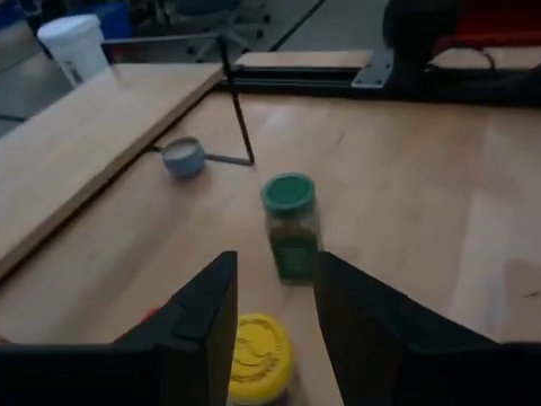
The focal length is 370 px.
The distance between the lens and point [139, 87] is 42.6 centimetres.
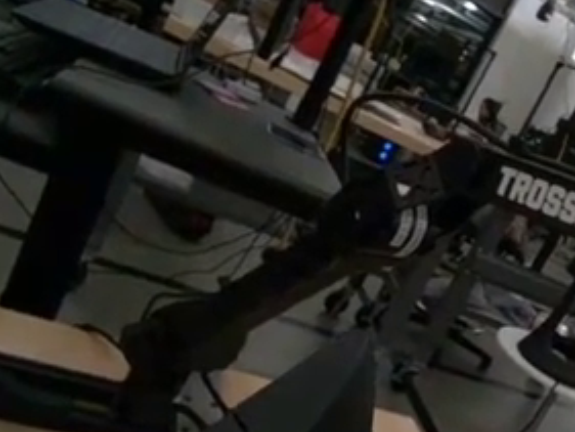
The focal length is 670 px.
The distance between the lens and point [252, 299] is 59.9 centimetres.
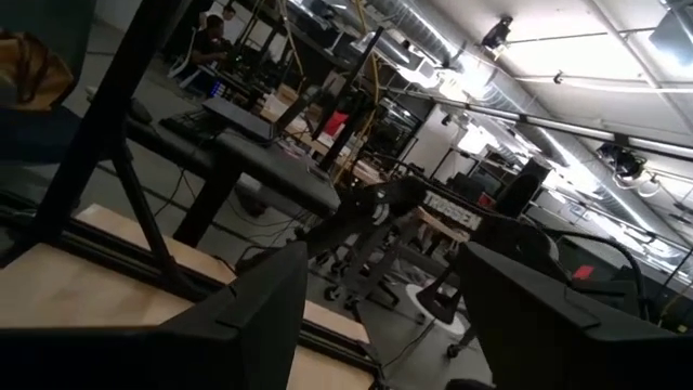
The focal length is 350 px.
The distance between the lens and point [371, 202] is 56.8 centimetres.
